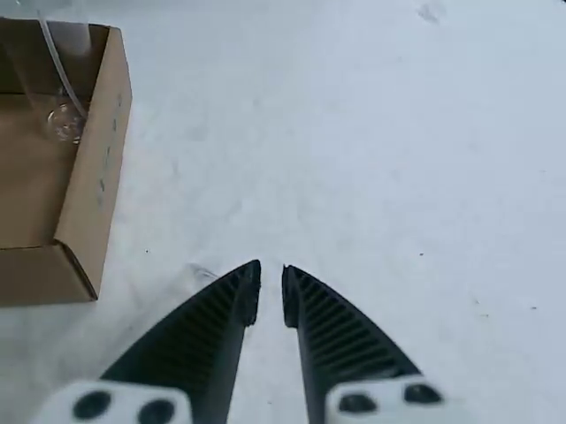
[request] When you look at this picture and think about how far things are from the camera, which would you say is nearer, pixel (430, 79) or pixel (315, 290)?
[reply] Pixel (315, 290).
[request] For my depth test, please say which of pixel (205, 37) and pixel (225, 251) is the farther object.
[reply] Pixel (205, 37).
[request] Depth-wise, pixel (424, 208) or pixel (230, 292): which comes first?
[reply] Pixel (230, 292).
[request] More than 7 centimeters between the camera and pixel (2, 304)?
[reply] Yes.
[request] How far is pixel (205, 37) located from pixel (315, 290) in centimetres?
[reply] ~25.3 centimeters.
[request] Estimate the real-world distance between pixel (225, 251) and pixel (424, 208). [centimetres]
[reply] ~12.3 centimeters.
